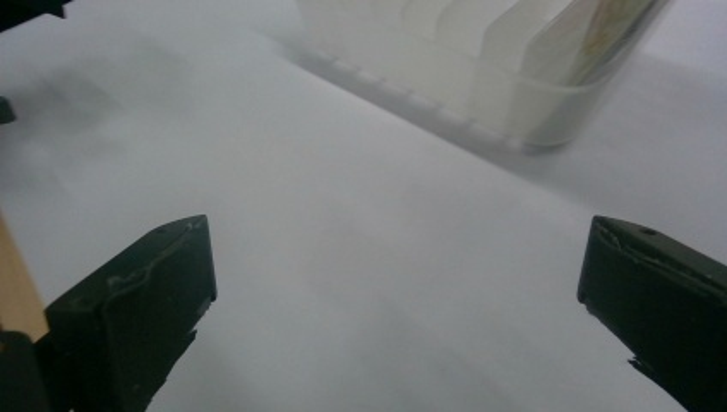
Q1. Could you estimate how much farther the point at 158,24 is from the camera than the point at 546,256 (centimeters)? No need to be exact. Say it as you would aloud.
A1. Nineteen centimetres.

